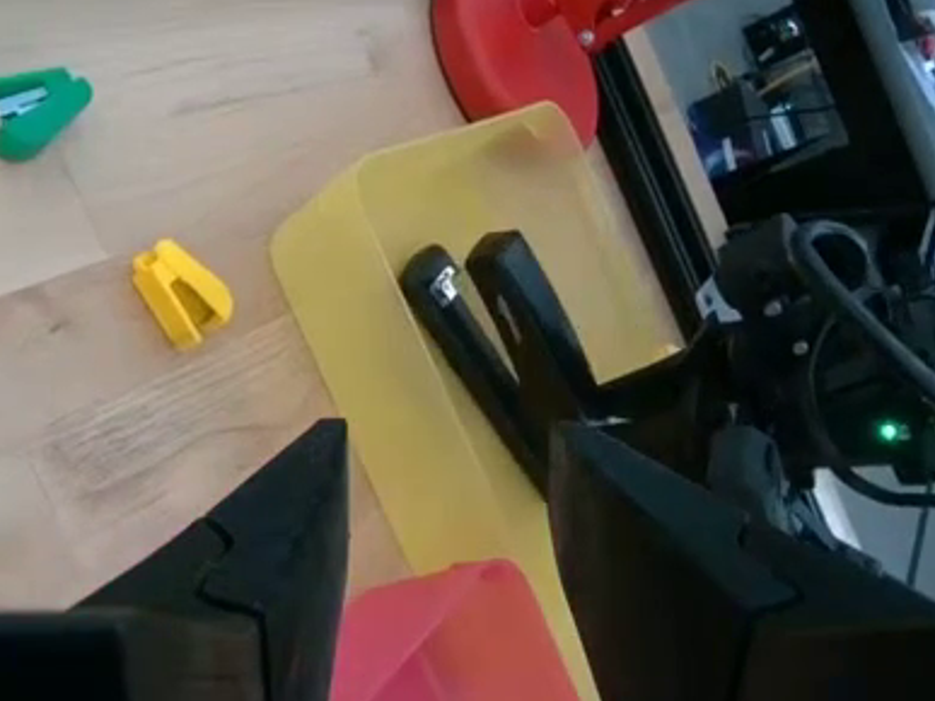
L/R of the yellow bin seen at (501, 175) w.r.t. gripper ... right
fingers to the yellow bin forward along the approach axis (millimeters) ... 348
